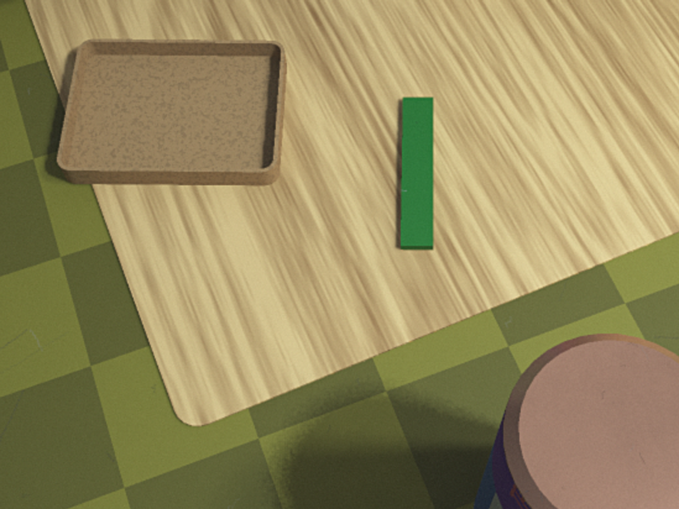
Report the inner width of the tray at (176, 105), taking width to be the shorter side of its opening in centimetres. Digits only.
7

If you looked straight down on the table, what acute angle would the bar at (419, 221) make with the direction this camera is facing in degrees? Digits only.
7

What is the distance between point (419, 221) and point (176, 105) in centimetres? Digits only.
13

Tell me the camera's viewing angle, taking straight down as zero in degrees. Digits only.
28

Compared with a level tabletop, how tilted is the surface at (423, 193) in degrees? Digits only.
0

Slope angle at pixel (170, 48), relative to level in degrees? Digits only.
88

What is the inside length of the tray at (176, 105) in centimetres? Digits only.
10

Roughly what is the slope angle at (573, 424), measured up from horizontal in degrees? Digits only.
0

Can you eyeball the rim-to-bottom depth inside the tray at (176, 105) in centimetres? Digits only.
1

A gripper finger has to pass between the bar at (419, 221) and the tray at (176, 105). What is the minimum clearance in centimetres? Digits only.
6

